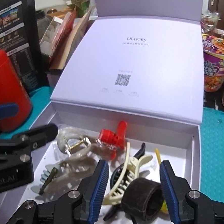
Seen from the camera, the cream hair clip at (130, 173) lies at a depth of 16 cm.
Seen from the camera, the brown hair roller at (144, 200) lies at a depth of 12 cm.
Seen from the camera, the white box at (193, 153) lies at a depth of 16 cm.
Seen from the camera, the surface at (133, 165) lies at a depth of 16 cm.
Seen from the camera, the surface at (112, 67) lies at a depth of 23 cm.
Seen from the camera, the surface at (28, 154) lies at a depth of 9 cm.
